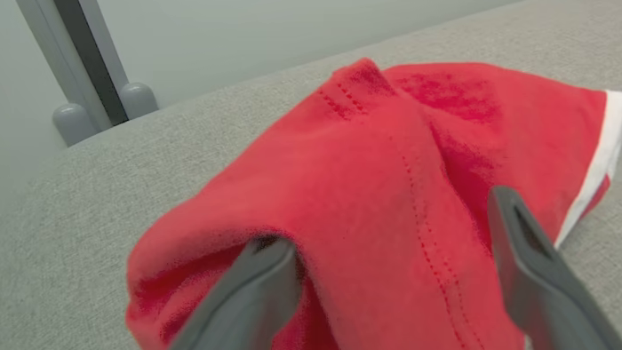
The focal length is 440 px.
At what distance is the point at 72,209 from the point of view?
289mm

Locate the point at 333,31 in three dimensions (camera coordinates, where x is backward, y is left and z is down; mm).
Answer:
(-730, -37, -240)

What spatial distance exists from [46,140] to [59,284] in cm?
44.5

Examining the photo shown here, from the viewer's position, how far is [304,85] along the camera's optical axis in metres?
0.357

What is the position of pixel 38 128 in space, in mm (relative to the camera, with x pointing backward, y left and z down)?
(-612, 334, -58)

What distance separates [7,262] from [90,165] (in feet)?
0.246

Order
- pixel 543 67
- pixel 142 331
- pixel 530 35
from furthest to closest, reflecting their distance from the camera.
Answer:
1. pixel 530 35
2. pixel 543 67
3. pixel 142 331

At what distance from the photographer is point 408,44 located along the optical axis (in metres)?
0.399

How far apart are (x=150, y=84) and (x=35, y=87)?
128 millimetres

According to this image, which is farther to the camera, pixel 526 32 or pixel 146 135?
pixel 526 32

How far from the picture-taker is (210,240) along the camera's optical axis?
3.94 inches

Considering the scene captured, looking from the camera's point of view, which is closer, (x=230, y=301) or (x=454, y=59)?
(x=230, y=301)

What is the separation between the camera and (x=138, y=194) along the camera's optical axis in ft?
0.923

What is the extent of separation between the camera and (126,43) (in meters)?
0.608

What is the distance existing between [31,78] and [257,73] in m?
0.281

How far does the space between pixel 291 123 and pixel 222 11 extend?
1.834ft

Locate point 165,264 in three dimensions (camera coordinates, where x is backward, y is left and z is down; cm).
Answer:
(-11.0, 3.3, 2.1)

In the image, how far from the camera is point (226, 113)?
34.1 cm

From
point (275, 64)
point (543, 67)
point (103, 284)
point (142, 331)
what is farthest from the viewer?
point (275, 64)

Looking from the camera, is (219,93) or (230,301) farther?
(219,93)

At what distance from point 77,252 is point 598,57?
396 mm

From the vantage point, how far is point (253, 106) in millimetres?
342

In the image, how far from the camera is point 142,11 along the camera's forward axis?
59.2cm
